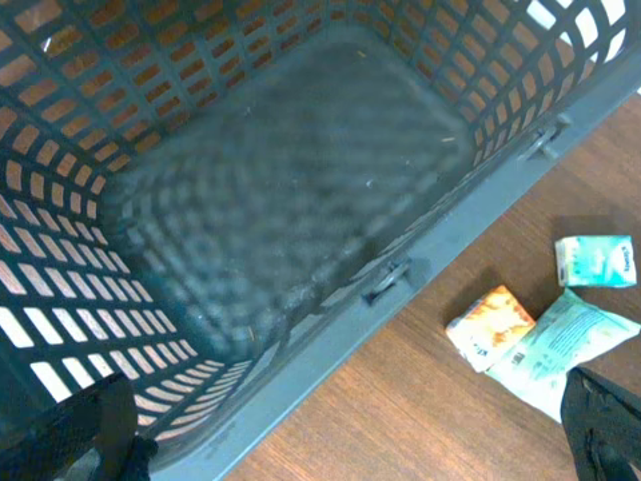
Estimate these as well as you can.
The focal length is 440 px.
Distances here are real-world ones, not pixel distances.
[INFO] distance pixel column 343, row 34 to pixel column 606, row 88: 327 mm.
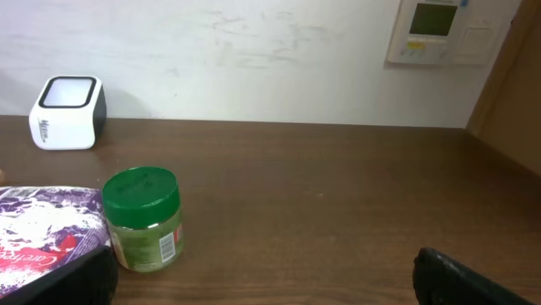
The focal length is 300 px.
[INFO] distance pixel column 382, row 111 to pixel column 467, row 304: 640 mm.
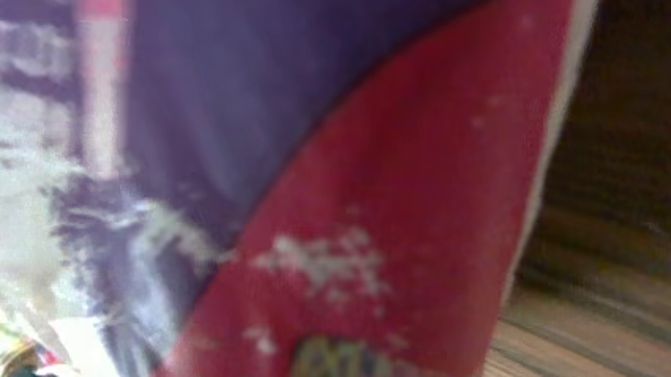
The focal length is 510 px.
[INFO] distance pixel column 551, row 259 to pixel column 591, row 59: 35 mm.
